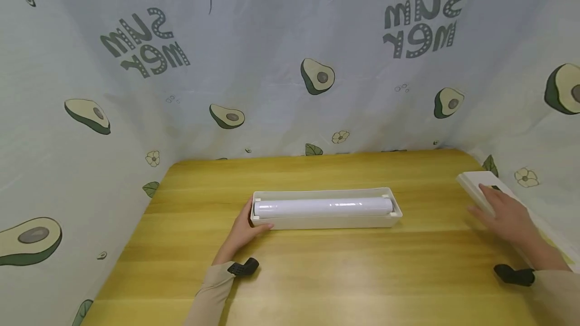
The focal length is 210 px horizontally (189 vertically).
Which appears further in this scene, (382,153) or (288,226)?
(382,153)

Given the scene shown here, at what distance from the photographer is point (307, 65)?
504mm

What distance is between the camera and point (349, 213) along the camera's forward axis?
0.495 metres

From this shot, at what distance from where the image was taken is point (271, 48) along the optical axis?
1.581 ft

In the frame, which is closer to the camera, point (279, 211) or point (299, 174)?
point (279, 211)

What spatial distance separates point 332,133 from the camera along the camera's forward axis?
656mm

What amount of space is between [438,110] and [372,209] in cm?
36.4

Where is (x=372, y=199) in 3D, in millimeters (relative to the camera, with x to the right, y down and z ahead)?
(216, 97, 501)

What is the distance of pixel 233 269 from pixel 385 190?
0.399 meters

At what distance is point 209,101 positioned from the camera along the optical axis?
583 mm

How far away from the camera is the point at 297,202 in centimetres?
50.8

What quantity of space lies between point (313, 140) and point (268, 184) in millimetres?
217

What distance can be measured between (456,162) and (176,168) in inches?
34.84

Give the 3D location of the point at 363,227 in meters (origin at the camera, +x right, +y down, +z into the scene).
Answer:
(0.194, 0.169, 0.497)

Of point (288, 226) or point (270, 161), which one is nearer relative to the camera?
point (288, 226)

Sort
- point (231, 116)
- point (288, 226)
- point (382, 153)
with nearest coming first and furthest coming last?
point (288, 226) < point (231, 116) < point (382, 153)

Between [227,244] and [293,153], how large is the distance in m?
0.386

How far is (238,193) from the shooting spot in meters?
0.617

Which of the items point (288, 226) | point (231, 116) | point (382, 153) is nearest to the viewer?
point (288, 226)

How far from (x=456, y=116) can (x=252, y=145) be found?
1.996 ft

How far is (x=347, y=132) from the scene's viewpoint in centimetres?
65.4

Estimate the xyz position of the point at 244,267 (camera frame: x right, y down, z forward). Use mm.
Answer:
(-75, 239, 434)

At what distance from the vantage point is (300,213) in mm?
499
